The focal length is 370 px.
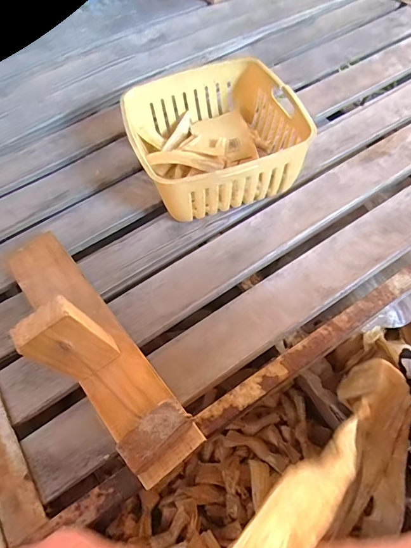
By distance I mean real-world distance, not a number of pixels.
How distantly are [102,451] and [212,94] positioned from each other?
1.414ft

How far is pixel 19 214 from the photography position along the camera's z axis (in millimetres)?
467

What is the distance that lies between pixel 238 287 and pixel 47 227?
0.244m

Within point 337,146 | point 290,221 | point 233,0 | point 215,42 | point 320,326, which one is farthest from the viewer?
point 233,0

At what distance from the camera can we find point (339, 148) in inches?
18.96

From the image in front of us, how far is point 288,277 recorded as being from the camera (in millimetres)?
394

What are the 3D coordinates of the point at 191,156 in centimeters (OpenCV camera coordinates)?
(-1.6, -13.8, 44.0)

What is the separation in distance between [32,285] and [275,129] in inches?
13.20

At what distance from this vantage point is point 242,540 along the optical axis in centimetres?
12.9

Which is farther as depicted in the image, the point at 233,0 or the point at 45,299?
the point at 233,0

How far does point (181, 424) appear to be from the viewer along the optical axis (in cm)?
29.9

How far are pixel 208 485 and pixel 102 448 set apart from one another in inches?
6.14

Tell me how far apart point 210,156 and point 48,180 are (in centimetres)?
21.8

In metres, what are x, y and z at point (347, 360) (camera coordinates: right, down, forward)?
(0.180, 0.109, 0.473)

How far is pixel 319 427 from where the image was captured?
18.51 inches

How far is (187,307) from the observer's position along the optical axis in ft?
1.264

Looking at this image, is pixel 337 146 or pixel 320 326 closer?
pixel 320 326

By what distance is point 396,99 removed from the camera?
52.4cm

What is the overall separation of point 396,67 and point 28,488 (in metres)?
0.698

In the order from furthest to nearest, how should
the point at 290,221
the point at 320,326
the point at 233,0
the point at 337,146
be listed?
the point at 233,0
the point at 337,146
the point at 290,221
the point at 320,326

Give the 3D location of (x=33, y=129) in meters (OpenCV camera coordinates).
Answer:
(-0.246, -0.207, 0.537)

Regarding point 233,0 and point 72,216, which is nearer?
point 72,216

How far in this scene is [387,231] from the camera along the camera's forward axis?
0.412m
